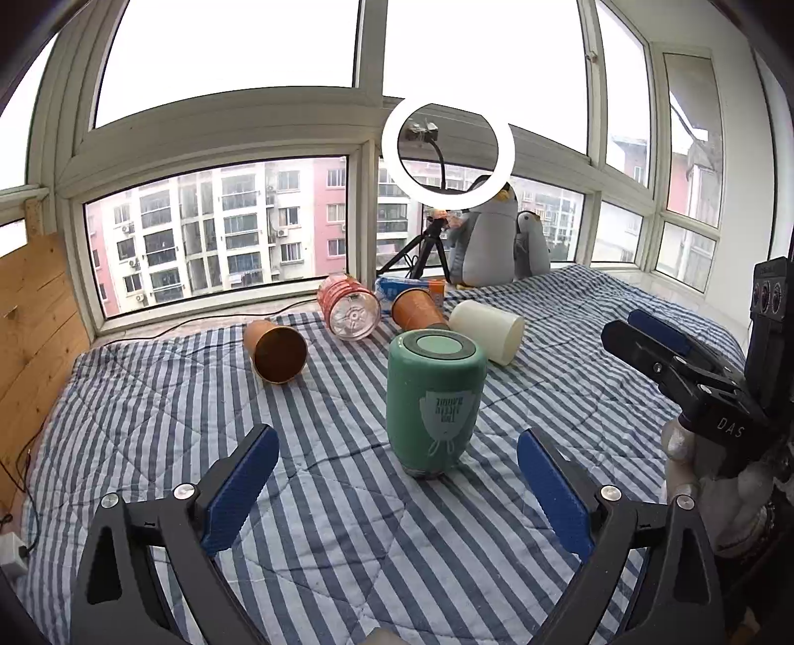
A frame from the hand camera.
the green cup at (x=436, y=368) range from camera:
20.2 centimetres.
the tripod range from camera:
62.5 centimetres.
the striped blanket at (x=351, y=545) range from camera:
19.1 centimetres.
the white cup at (x=497, y=330) range from camera:
39.6 centimetres.
the green cup at (x=436, y=368) real width:
7.0 centimetres.
